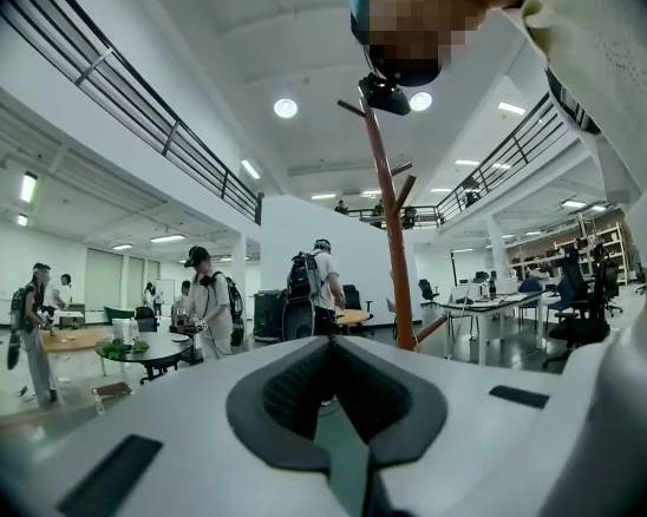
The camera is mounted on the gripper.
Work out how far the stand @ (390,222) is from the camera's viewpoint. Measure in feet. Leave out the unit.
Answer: 1.2
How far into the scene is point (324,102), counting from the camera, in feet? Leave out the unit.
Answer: 12.2
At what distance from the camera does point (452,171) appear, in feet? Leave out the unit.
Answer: 18.2
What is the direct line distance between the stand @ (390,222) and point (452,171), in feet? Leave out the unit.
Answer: 25.6
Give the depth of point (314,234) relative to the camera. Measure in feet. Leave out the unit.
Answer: 16.3
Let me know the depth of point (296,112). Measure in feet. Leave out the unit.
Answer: 13.2
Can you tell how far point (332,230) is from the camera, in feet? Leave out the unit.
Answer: 16.3
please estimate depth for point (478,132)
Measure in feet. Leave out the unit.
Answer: 11.9
